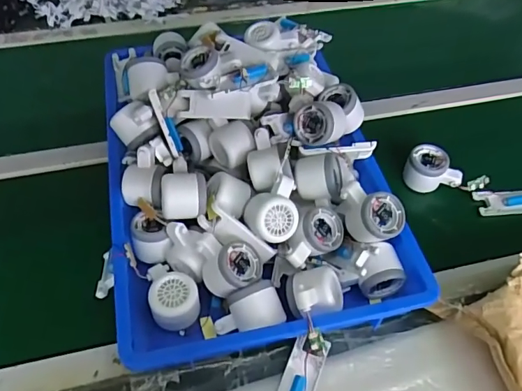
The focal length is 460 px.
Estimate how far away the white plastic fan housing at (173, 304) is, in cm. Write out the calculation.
Edges: (173, 271), (173, 331)
True span ≈ 7.2 cm
Apparent span = 331 − 271 = 60 px
Depth = focal length × true span / apparent span = 460 × 7.2 / 60 = 55.2 cm
